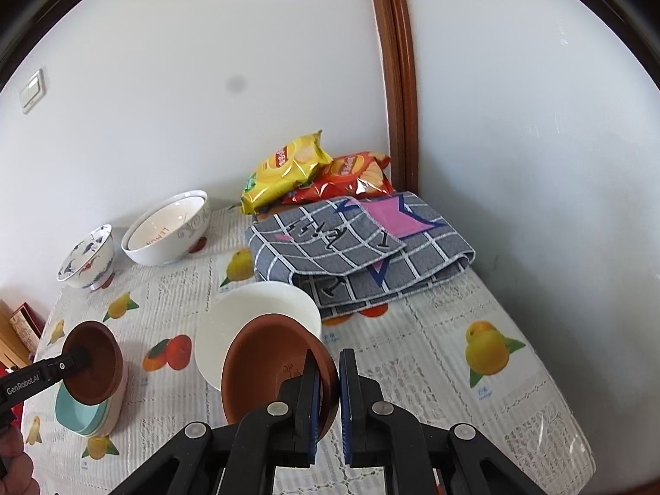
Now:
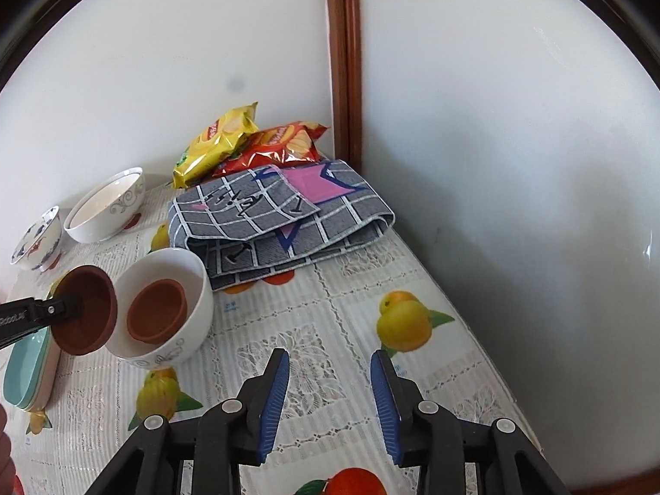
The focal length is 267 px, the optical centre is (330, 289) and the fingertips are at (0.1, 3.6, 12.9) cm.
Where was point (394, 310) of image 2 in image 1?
[478, 339]
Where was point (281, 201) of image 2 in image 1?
[367, 235]
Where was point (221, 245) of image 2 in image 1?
[315, 278]
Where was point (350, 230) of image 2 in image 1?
[439, 267]
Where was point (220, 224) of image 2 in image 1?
[313, 257]
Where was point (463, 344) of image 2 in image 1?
[532, 366]
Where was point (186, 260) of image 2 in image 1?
[294, 295]
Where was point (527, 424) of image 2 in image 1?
[581, 431]
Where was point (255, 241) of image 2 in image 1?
[349, 275]
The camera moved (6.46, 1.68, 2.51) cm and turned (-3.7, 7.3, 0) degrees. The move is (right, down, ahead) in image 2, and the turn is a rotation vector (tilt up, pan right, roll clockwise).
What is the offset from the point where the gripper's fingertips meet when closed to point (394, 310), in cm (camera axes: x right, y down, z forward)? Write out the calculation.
In image 1: (478, 339)
Lens distortion: too large to triangulate
Depth ≈ 24.5 cm
Right of the camera = (x − centre x) × depth / focal length = (394 − 330) × 24.5 / 267 = 5.9 cm
Down from the camera = (y − centre y) × depth / focal length = (310 − 289) × 24.5 / 267 = 1.9 cm
From the fingertips = (right, down, depth) − fingertips = (5.9, 1.9, 24.5) − (0.1, 3.6, 12.9) = (5.8, -1.7, 11.6) cm
Would closing now pinch that exact spot? no
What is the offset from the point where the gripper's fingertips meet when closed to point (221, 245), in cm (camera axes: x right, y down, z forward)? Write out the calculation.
In image 1: (315, 278)
Lens distortion: too large to triangulate
Depth ≈ 27.8 cm
Right of the camera ≈ -12.2 cm
Down from the camera ≈ -4.9 cm
From the fingertips = (right, down, depth) − fingertips = (-12.2, -4.9, 27.8) − (0.1, 3.6, 12.9) = (-12.3, -8.5, 14.9) cm
Would closing now pinch that exact spot? no
